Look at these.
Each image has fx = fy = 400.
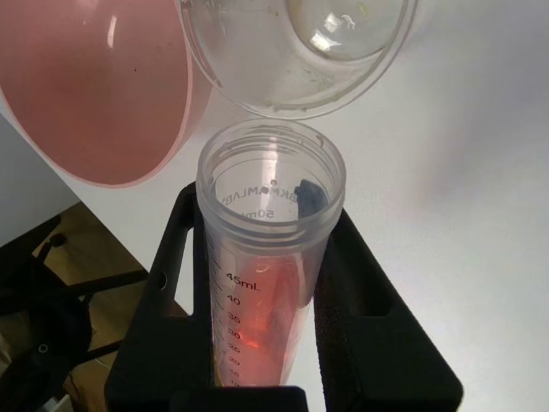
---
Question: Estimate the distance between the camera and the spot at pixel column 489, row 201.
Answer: 24.3 cm.

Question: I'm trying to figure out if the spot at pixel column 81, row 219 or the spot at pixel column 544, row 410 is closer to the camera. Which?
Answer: The spot at pixel column 544, row 410.

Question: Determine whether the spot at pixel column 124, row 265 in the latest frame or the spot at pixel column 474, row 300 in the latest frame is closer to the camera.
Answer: The spot at pixel column 474, row 300 in the latest frame.

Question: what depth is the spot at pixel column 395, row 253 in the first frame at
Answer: 27.7 cm.

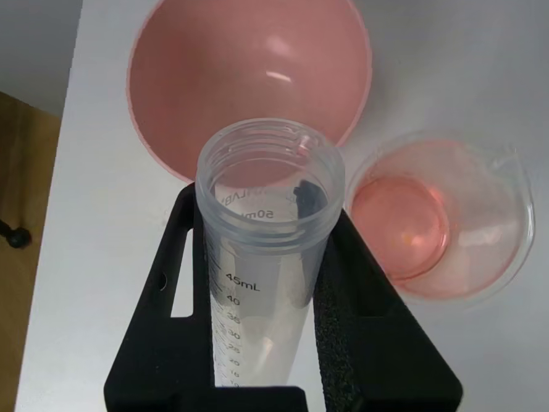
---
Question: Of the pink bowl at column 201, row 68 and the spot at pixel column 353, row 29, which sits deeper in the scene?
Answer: The pink bowl at column 201, row 68.

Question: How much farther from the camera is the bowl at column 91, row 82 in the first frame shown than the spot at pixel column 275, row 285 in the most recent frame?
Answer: 17.5 cm.

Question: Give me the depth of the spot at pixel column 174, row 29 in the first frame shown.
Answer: 25.7 cm.

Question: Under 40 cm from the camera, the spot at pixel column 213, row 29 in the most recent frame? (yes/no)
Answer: Yes.

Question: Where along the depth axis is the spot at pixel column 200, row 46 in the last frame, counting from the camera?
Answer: 29.2 cm.

